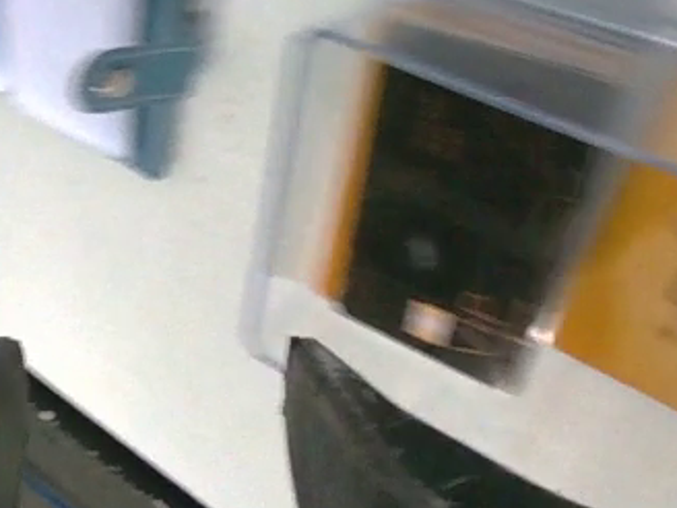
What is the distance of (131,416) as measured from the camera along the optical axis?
398mm

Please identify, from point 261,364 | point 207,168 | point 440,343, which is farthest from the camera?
point 261,364

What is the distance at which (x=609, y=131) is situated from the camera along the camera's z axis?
0.206 metres

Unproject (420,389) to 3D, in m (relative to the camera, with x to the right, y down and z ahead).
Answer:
(0.025, 0.044, 0.302)

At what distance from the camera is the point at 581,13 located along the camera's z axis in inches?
8.91

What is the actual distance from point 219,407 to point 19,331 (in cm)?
12.5

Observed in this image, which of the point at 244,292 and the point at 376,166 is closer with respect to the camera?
the point at 376,166

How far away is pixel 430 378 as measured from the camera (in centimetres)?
29.8

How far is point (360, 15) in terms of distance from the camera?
0.838ft

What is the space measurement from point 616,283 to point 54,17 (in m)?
0.196

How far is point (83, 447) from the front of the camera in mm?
429

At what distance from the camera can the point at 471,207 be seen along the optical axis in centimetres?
22.3

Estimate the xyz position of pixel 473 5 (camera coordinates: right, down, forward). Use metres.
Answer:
(0.031, -0.060, 0.223)

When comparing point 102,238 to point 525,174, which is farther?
point 102,238

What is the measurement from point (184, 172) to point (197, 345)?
7.6 centimetres

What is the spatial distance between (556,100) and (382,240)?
0.060 m

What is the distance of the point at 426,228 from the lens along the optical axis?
0.233 meters

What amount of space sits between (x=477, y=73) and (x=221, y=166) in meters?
0.122

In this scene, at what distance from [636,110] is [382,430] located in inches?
5.80

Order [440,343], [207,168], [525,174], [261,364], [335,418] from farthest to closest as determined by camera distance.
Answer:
[261,364], [207,168], [440,343], [525,174], [335,418]

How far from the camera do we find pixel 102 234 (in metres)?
0.355

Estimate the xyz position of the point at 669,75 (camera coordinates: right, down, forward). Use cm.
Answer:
(7.4, -4.1, 22.1)
